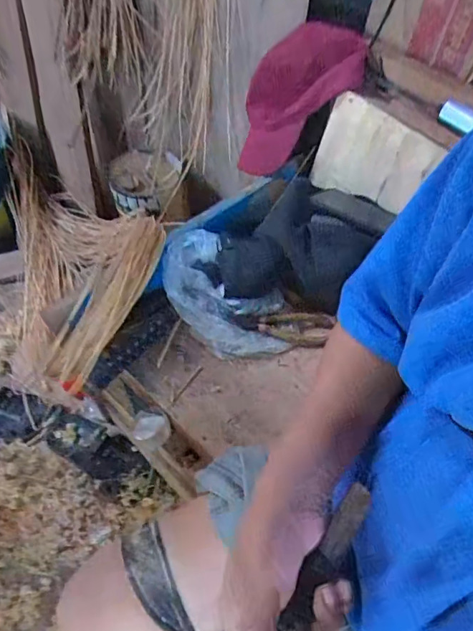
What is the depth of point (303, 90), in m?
0.689
